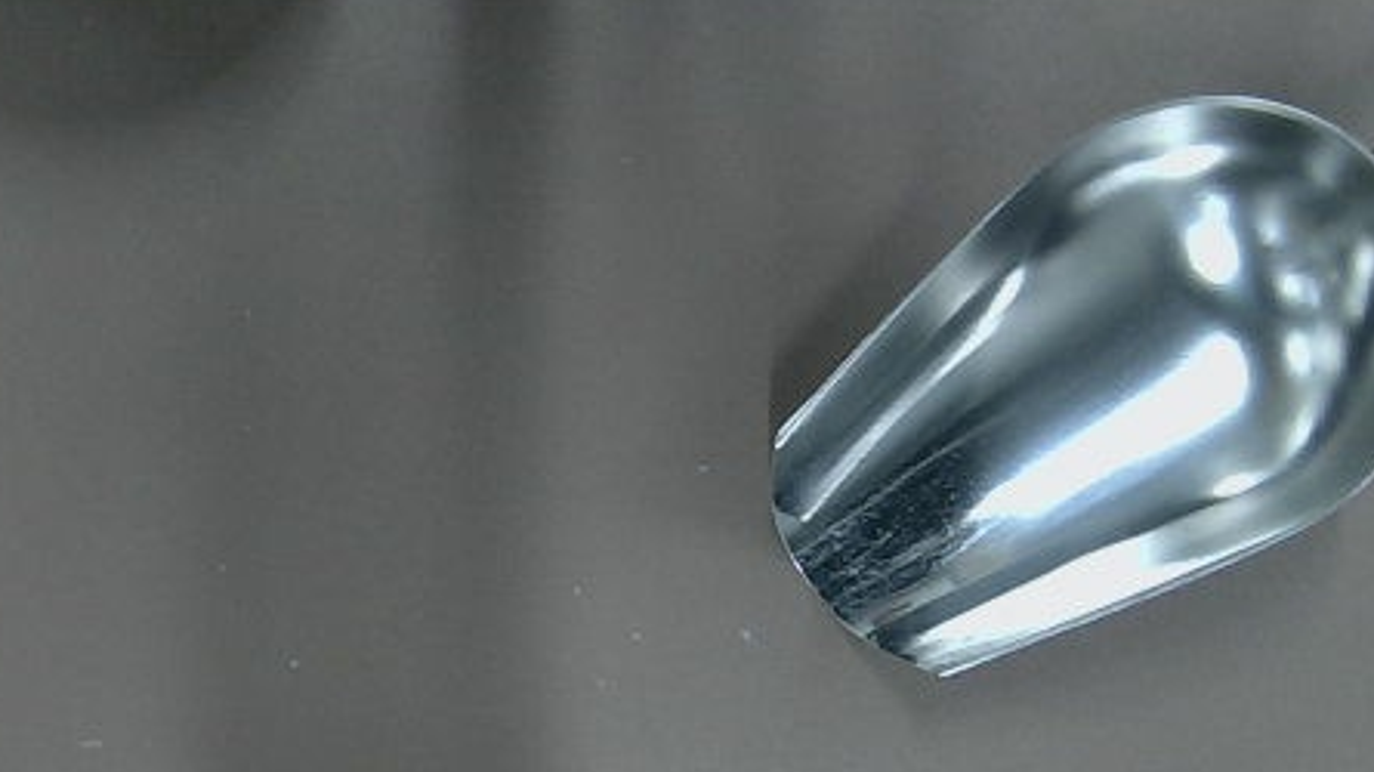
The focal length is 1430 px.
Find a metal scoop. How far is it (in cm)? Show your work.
Pixel: (1174, 350)
Endpoints: (1114, 125), (1296, 534)
Size in the image = sqrt((1296 - 1114)^2 + (534 - 125)^2) = 448 px
True size: about 9.8 cm
Depth = focal length * true size / size in the image = 1430 * 9.8 / 448 = 31.3 cm
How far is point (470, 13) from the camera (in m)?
0.35
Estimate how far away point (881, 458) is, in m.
0.34
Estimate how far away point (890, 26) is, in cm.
34.3
